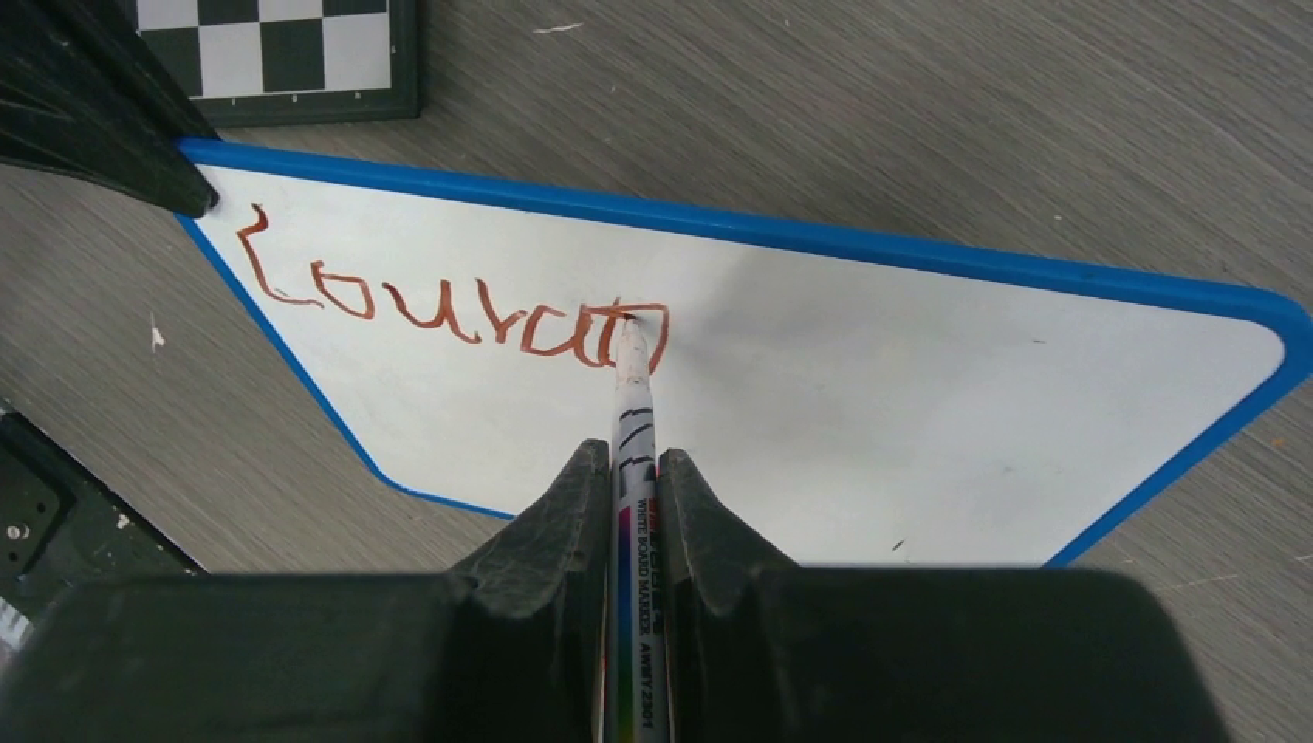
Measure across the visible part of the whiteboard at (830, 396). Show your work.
True span ~ 29.8 cm
Opposite edges: (255, 316), (1210, 449)
Apparent span = sqrt((1210 - 255)**2 + (449 - 316)**2) = 964 px
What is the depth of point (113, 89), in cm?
16.4
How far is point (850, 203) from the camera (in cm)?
32.1
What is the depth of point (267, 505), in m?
0.390
